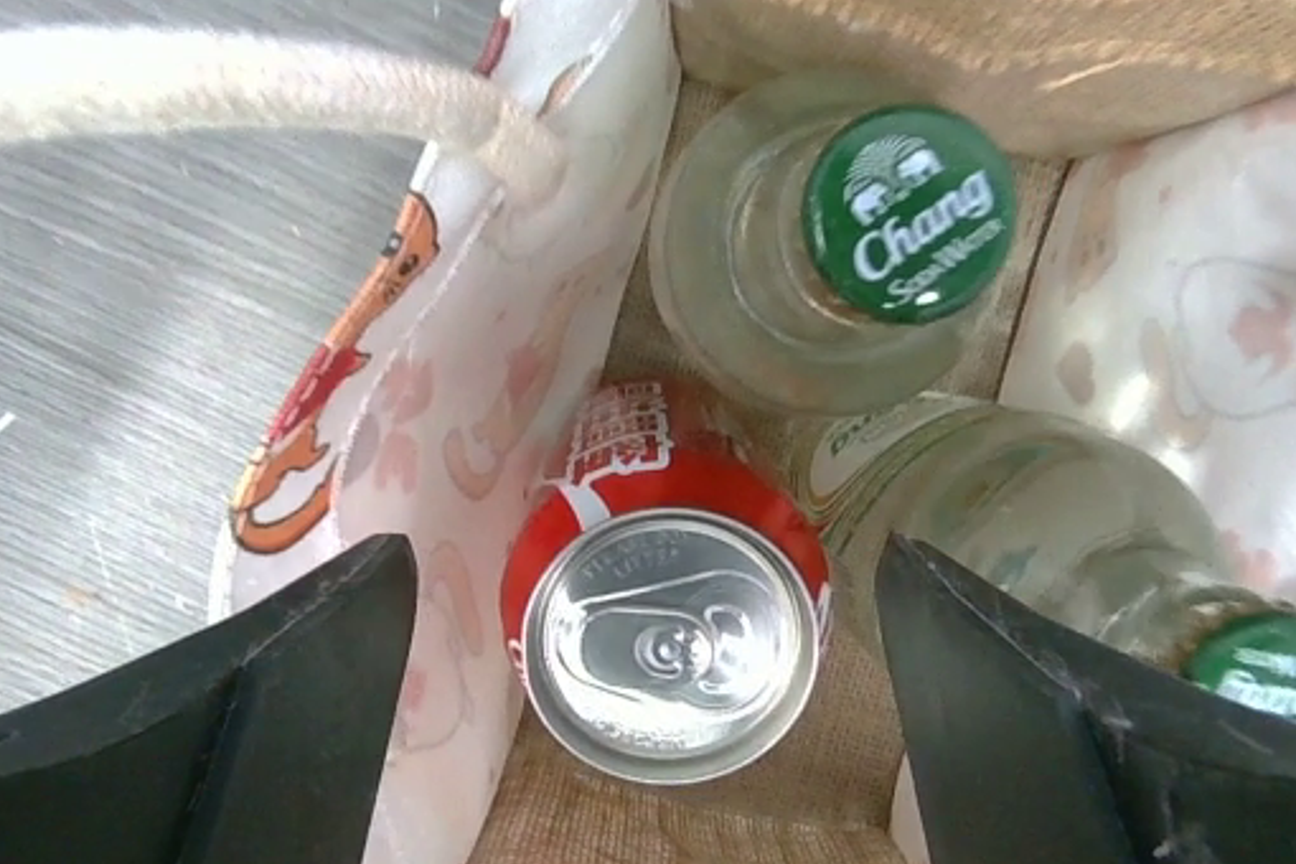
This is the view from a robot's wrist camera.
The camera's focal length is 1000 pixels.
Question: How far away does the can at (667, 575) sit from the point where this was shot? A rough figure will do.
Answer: 0.18 metres

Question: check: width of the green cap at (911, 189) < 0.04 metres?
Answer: Yes

